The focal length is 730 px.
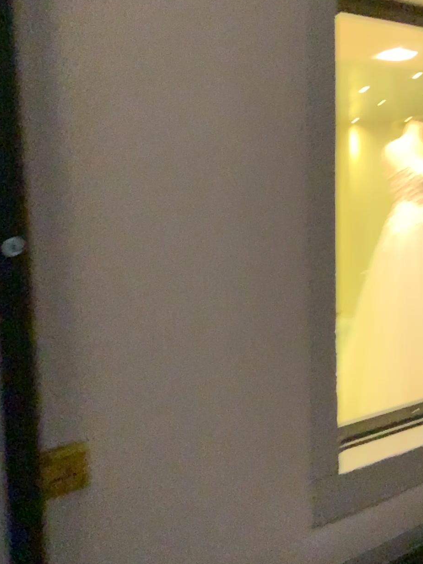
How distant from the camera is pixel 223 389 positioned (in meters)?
2.18

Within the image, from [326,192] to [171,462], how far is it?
1.01 metres

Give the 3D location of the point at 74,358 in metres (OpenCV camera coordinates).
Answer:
(-0.35, 0.19, 1.85)

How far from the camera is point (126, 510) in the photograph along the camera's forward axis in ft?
6.48

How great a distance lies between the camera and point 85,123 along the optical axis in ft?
5.98

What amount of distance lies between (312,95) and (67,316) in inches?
43.7

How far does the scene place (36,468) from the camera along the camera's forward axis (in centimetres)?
168

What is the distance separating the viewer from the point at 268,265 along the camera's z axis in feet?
7.45

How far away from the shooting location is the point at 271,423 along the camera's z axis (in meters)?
2.32

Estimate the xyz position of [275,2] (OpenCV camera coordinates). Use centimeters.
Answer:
(19, -85, 223)

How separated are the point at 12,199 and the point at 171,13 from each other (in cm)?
71

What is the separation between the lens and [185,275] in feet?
6.76

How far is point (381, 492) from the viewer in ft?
8.90

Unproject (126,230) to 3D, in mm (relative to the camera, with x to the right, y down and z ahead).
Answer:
(-225, -136, 1927)

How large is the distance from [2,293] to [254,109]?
963mm

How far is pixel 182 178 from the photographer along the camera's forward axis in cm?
203
